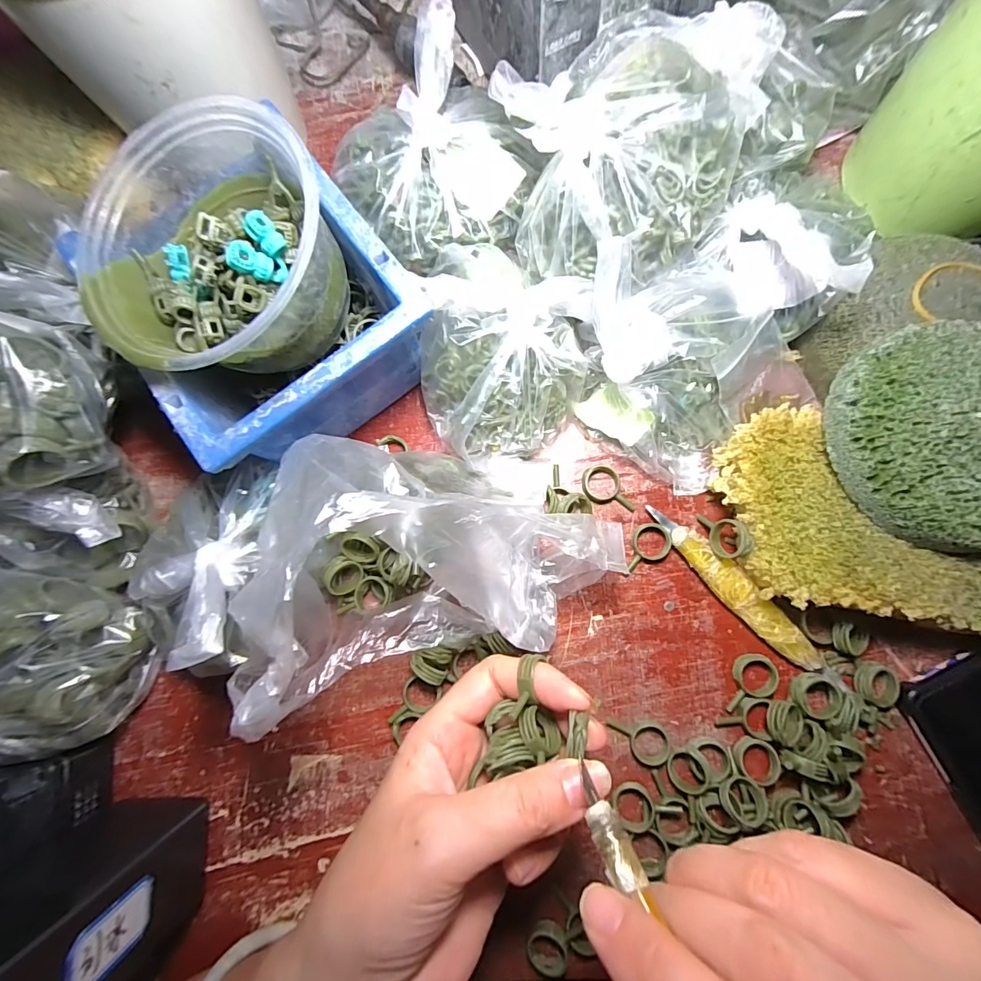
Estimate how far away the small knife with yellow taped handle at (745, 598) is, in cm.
23.7
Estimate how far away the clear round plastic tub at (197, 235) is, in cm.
19.8
